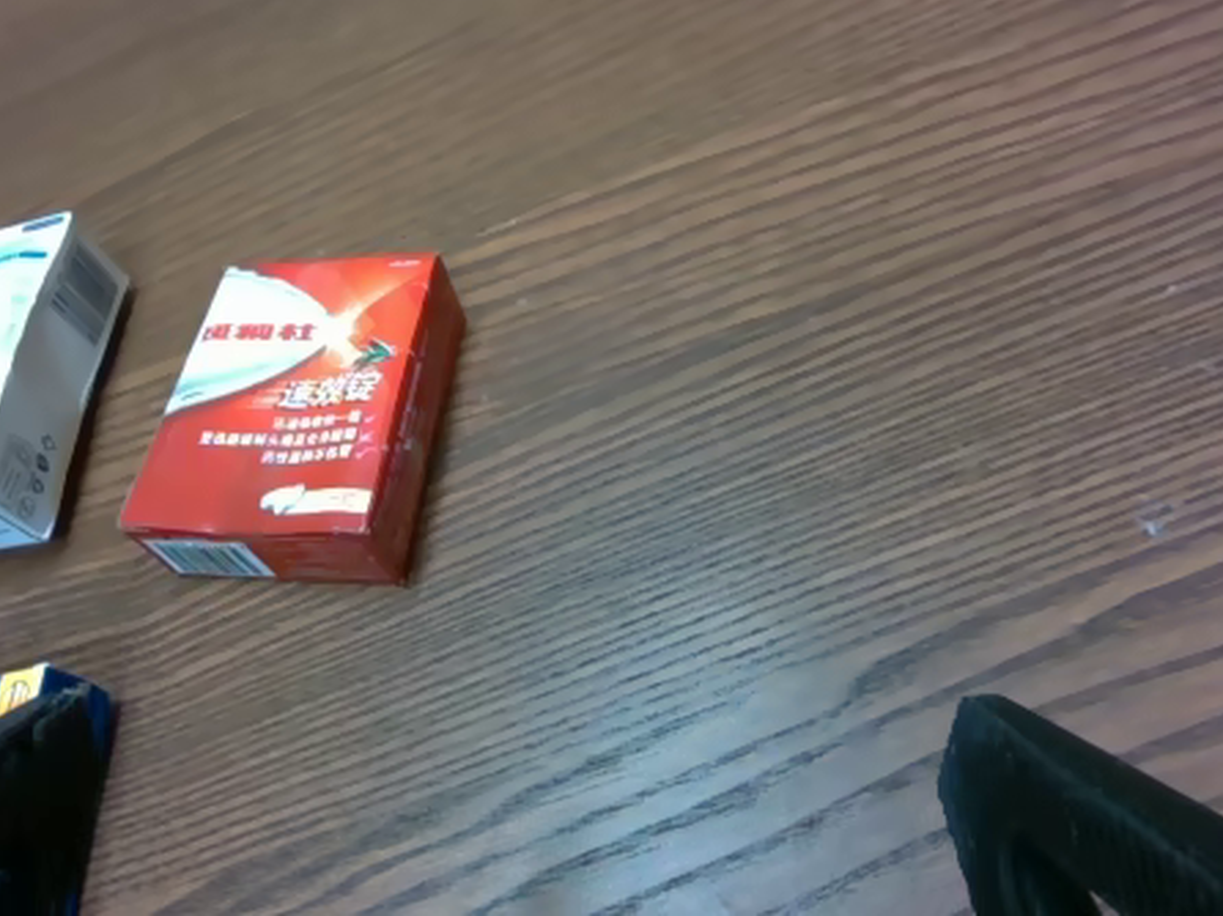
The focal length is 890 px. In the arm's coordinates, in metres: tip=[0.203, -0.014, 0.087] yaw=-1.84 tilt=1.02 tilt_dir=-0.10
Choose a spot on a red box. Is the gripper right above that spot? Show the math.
Red box: pixel (281, 478)
Spot straight below the gripper: (637, 858)
Gap right in the image ≈ -0.078 m
Gap up in the image ≈ 0.083 m
Image right, in the arm's axes = (cos(yaw), sin(yaw)) = (cos(-1.84), sin(-1.84)) = (-0.266, -0.964)
Image up, in the arm's axes = (-sin(yaw), cos(yaw)) = (0.964, -0.266)
Move = gap right × image right + gap up × image up = -0.078 × (-0.266, -0.964) + 0.083 × (0.964, -0.266) = (0.101, 0.053) m
New position = tip + move = (0.203, -0.014) + (0.101, 0.053) = (0.304, 0.039) m
Distance to move = √(0.101² + 0.053²) = 0.114 m
Lined up (within 0.02 m)? 0.114 ≥ 0.02, so no
